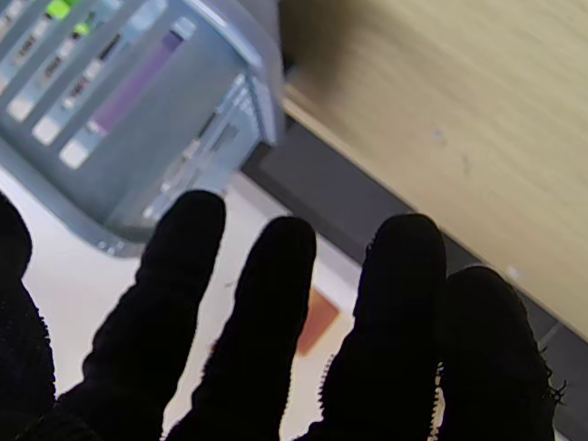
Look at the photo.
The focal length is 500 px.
Could you check if point x=568, y=383 is closer to the camera than 10 inches?
Answer:
no
Depth-wise, which is further back, point x=465, y=148 or point x=82, y=318?
Answer:
point x=82, y=318
How far from the camera would you say point x=348, y=282 is?
Answer:
25.4 inches
Which has the larger distance to the camera, point x=219, y=80 or point x=310, y=69?
Answer:
point x=310, y=69
What is the distance between the camera and point x=494, y=229?
Answer:
18.9 inches
Point x=219, y=80 and point x=310, y=69: distance?
Answer:
7.3 inches
I'm wondering how far point x=348, y=282 is from point x=82, y=318.
Answer:
14.7 inches
Find the real distance, not the image one, between point x=568, y=383 and point x=494, y=229.
Answer:
9.3 inches
